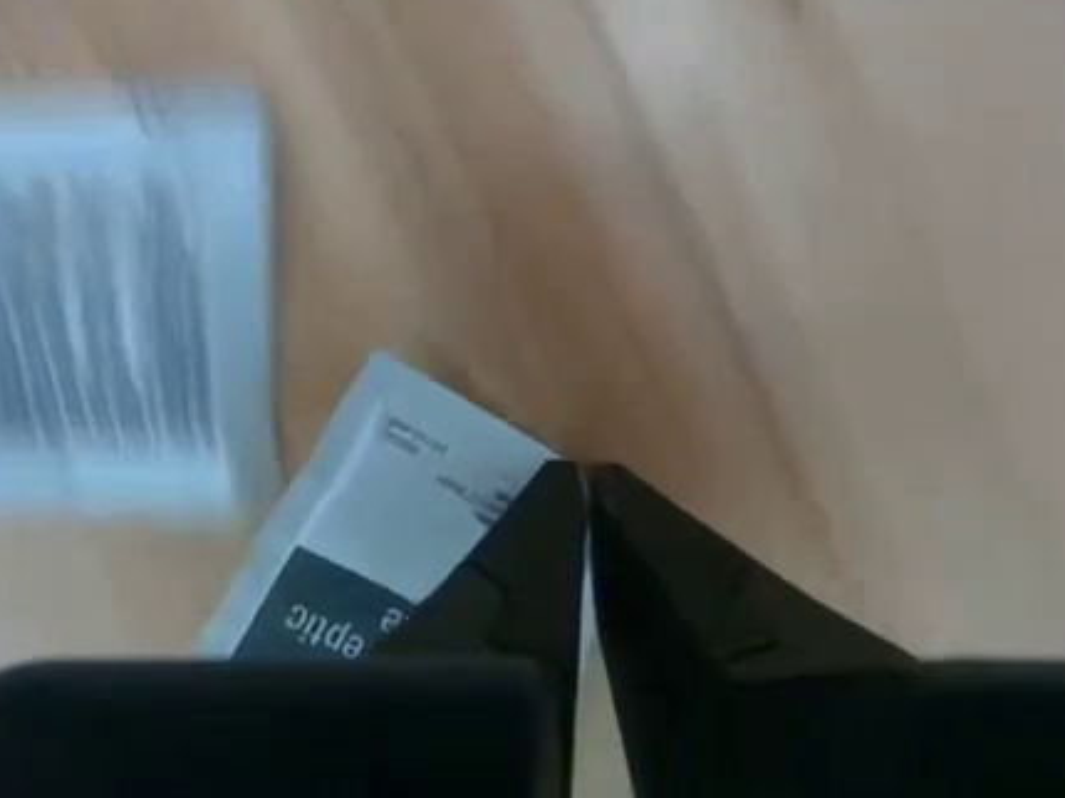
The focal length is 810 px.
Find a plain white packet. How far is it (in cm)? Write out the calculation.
Position in the image: (53, 214)
Edge pixels: (45, 90), (57, 512)
Apparent size = sqrt((57 - 45)**2 + (512 - 90)**2) = 422 px
Actual size ~ 5.9 cm
Depth = focal length * actual size / apparent size = 810 * 5.9 / 422 = 11.3 cm
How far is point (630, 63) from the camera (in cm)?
10.6
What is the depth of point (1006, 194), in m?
0.109
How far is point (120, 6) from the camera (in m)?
0.104
